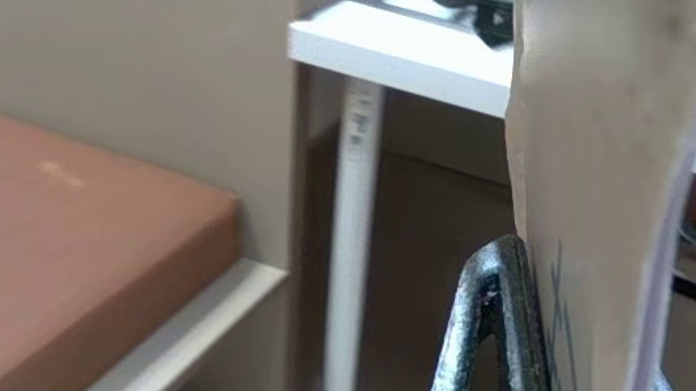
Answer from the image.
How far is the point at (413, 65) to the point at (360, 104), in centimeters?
10.0 cm.
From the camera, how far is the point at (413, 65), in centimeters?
82.7 cm.
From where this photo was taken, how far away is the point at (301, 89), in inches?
36.1 in.
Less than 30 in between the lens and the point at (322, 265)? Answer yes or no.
No.
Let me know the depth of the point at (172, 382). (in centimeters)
84.1 cm.
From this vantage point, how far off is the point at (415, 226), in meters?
1.927 m.
